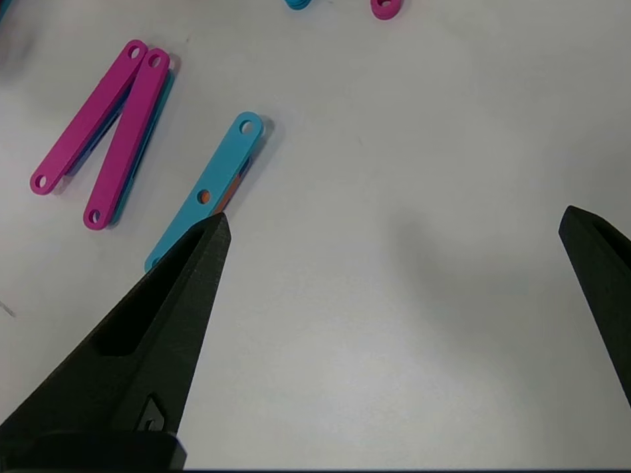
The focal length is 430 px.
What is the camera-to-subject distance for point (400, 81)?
25.3 centimetres

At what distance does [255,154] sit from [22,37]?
0.24 metres

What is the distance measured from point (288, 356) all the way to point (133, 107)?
0.641 feet

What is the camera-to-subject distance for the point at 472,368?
0.21 m

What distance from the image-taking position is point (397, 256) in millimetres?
235

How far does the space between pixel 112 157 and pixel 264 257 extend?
130mm

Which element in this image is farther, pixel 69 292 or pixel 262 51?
pixel 69 292

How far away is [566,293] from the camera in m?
0.20

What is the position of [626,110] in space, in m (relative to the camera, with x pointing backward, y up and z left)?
(-0.207, 0.065, -0.160)

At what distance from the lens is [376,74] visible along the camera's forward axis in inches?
10.21

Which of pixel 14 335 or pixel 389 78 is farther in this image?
pixel 14 335

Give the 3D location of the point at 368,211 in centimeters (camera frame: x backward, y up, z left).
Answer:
(-24.6, 1.4, -3.0)

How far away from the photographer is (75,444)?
0.07 m

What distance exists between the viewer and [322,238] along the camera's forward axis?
0.25m

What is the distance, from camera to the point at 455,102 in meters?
0.24

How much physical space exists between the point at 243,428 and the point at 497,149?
21.1 centimetres

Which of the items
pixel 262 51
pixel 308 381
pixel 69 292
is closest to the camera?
pixel 308 381

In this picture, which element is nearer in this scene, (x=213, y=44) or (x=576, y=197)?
(x=576, y=197)

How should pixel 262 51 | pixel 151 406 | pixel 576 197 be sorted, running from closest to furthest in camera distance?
pixel 151 406 < pixel 576 197 < pixel 262 51

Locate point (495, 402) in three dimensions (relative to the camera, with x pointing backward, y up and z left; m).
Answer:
(-0.205, -0.083, -0.089)

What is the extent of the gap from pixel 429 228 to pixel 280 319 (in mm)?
100

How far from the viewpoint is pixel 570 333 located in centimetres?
19.8

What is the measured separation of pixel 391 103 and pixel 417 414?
173mm
